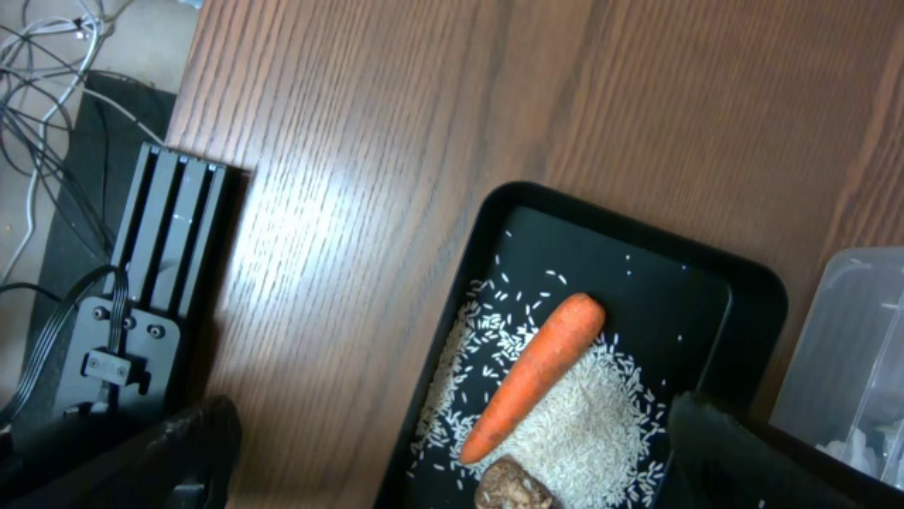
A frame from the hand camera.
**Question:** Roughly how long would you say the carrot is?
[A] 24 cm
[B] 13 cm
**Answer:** B

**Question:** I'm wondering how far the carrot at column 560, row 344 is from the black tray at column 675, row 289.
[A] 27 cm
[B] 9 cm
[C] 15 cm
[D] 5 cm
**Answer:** B

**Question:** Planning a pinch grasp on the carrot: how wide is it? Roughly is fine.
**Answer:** 3 cm

